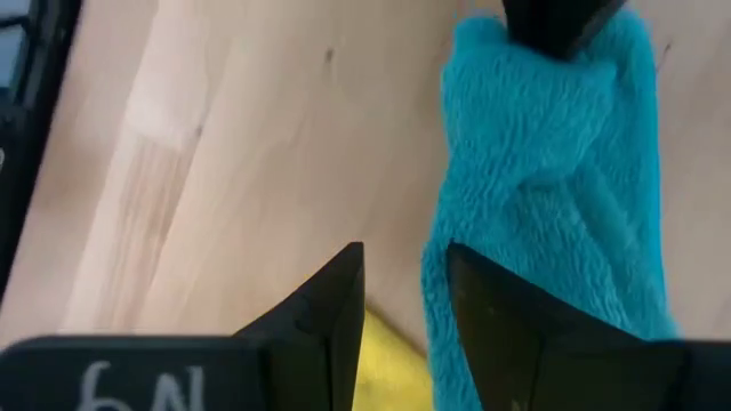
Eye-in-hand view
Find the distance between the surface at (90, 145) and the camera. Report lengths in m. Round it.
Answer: about 0.20m
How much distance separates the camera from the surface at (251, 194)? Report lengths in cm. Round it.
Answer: about 18cm
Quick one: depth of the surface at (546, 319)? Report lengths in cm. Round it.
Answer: about 6cm
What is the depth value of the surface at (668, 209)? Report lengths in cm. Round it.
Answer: about 14cm
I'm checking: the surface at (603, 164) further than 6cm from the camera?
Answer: yep
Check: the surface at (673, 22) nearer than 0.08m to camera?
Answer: nope
